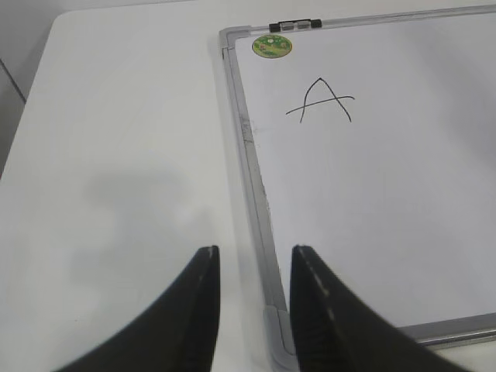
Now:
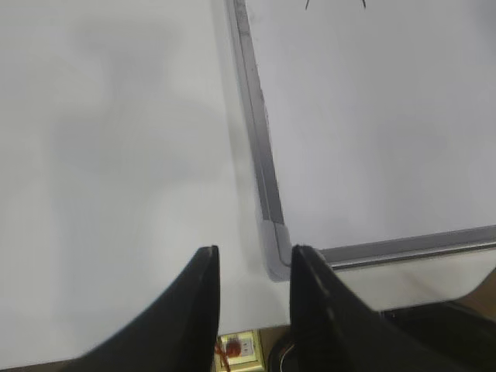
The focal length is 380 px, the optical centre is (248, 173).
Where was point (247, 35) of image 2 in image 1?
[251, 142]
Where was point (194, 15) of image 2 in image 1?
[205, 128]
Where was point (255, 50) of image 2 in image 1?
[258, 155]
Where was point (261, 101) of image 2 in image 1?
[263, 195]
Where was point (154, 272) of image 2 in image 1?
hidden
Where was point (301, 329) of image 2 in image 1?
on the gripper
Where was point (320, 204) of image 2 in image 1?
hidden
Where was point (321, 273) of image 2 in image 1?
on the gripper
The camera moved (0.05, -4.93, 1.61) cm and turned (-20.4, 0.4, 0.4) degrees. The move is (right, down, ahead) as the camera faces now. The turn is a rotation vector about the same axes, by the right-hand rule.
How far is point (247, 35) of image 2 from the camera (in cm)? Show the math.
Match in image 1: (251, 142)
Lens distortion: small
With the camera's turn undone = (251, 142) rotated by (20.4, -0.4, -0.4) degrees = (248, -5)
Shift in y = -5 - 35 = -40 px
Pixels from centre = -5 - 173 = -178 px
Depth = (focal length × move down - pixels from centre × move ahead) / shift = (380 × (-4.93) - (-178) × 1.61) / (-40) = (-1873.4 - (-286.58)) / (-40) = -1586.82 / (-40) = 39.7 cm
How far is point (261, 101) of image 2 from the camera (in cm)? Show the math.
Match in image 1: (263, 195)
Lens distortion: small
With the camera's turn undone = (263, 195) rotated by (20.4, -0.4, -0.4) degrees = (261, 56)
Shift in y = 56 - 101 = -45 px
Pixels from centre = 56 - 173 = -117 px
Depth = (focal length × move down - pixels from centre × move ahead) / shift = (380 × (-4.93) - (-117) × 1.61) / (-45) = (-1873.4 - (-188.37)) / (-45) = -1685.03 / (-45) = 37.4 cm
